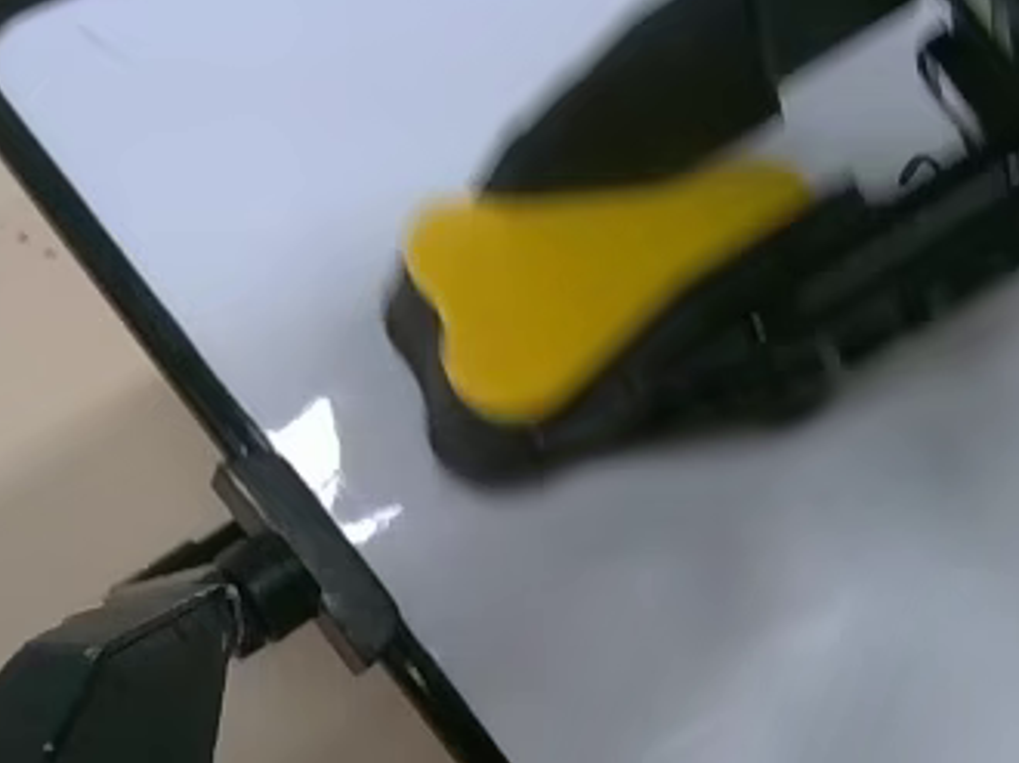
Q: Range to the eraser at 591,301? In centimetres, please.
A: around 15.7 centimetres
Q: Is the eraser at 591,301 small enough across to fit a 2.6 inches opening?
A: yep
